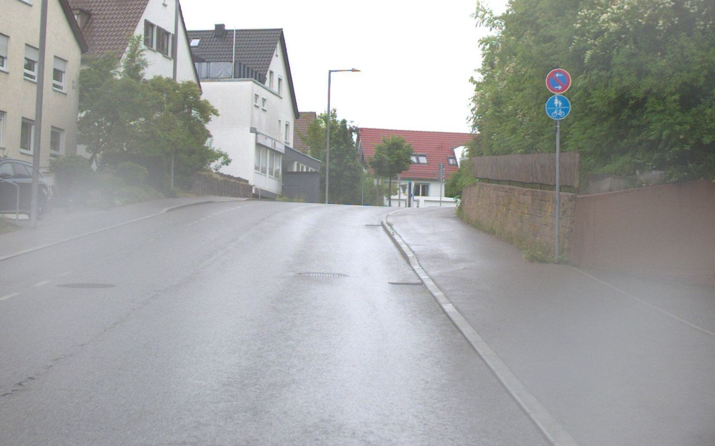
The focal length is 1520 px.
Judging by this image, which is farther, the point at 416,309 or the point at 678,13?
the point at 678,13

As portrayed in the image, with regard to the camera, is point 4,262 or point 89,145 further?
point 89,145

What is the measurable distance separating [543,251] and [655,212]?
1.99 metres

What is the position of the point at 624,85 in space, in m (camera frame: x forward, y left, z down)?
(24.69, -4.34, -2.22)

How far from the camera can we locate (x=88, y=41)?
58055mm

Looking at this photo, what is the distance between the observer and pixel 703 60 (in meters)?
25.0

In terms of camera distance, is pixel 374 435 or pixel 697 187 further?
pixel 697 187

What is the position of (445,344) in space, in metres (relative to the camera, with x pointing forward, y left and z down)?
(13.85, -0.80, 1.10)

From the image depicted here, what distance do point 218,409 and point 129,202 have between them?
125ft

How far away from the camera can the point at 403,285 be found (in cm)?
2089

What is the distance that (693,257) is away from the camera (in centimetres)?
2489

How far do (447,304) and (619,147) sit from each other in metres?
9.53

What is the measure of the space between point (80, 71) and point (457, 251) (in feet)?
109

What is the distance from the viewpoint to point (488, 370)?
12.1m

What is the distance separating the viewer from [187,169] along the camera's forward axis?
66.4m

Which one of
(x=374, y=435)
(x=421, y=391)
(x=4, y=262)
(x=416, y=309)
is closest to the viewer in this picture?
(x=374, y=435)

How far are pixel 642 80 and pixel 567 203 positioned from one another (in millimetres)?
3206

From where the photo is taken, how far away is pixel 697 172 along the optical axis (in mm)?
24930

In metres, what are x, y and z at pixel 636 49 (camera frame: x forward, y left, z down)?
(24.86, -4.56, -2.82)

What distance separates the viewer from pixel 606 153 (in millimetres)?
28370

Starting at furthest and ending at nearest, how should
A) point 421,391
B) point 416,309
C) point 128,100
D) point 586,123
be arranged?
point 128,100, point 586,123, point 416,309, point 421,391

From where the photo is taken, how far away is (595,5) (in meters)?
26.3

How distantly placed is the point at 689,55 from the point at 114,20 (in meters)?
48.3
